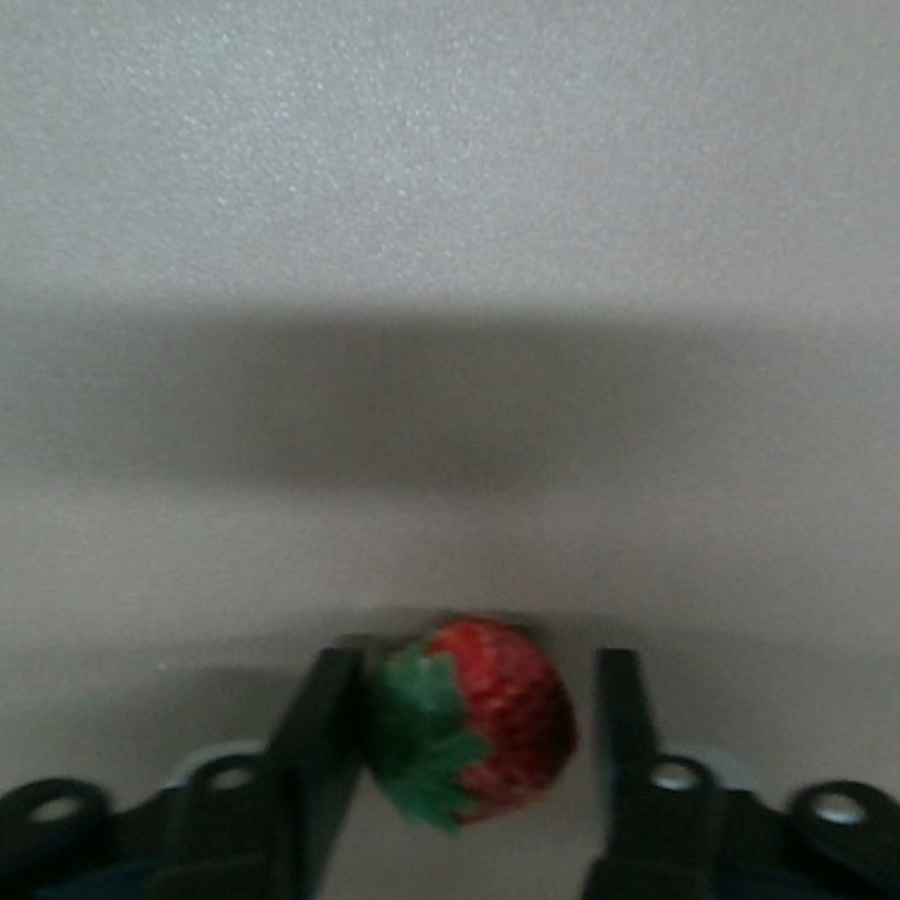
[request] Would the strawberry go between two walls 0.012 metres apart? Answer yes or no.
[reply] no
[request] Camera-to-strawberry range?
[reply] 0.136 metres
